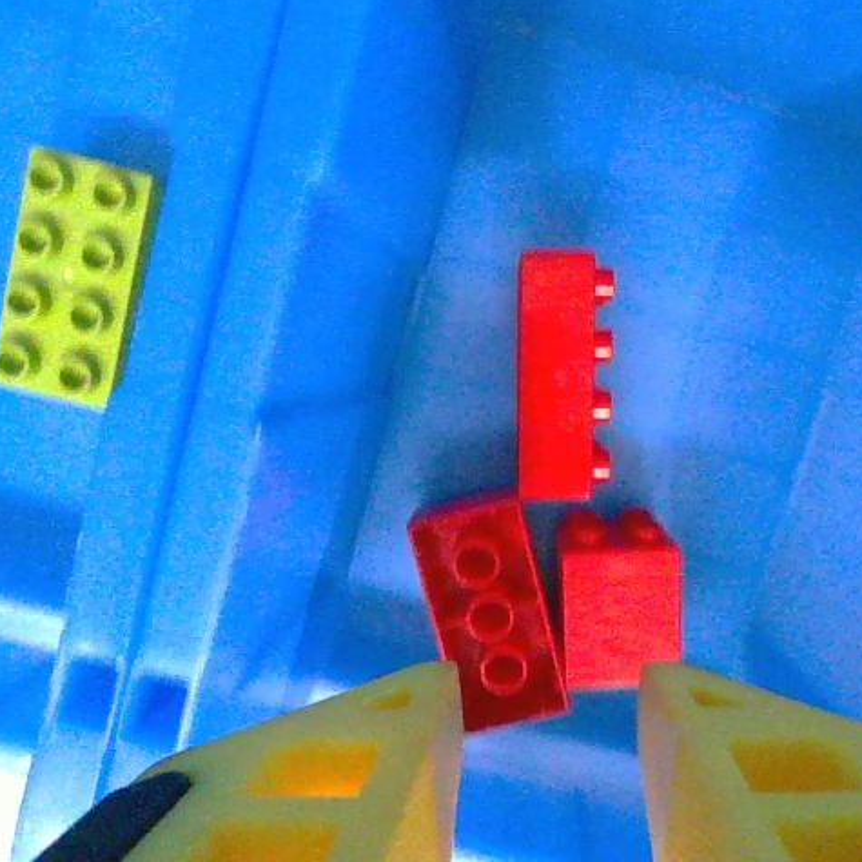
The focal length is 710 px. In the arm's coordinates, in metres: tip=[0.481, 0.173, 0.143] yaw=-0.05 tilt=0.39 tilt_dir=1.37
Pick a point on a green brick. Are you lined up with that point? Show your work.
Green brick: pixel (73, 271)
Going straight down, the gripper lands at: (526, 534)
Offset right in the image ≈ -0.118 m
Offset up in the image ≈ 0.072 m
Image right, in the arm's axes = (cos(yaw), sin(yaw)) = (cos(-0.05), sin(-0.05)) = (0.999, -0.050)
Image up, in the arm's axes = (-sin(yaw), cos(yaw)) = (0.050, 0.999)
Move = offset right * image right + offset up * image up = -0.118 * (0.999, -0.050) + 0.072 * (0.050, 0.999) = (-0.114, 0.078) m
Target = tip + move = (0.481, 0.173) + (-0.114, 0.078) = (0.367, 0.251) m
Length of the move = sqrt((-0.114)^2 + 0.078^2) = 0.138 m
Lined up (within 0.02 m)? 0.138 >= 0.02, so no
